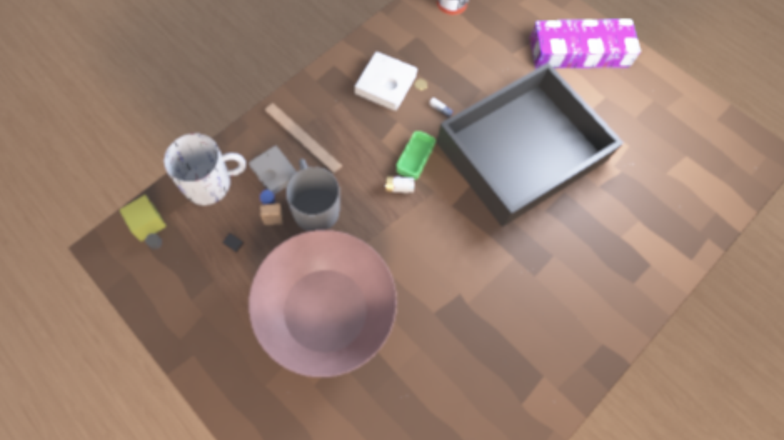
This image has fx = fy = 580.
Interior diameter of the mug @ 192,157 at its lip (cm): 9.2 cm
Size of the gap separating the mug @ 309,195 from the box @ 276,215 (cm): 1.7 cm
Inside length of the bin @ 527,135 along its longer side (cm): 23.7 cm
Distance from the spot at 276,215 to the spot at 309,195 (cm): 8.4 cm
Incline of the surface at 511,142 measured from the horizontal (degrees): 0 degrees
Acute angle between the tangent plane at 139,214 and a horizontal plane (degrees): 1 degree
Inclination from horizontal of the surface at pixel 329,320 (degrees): 0 degrees
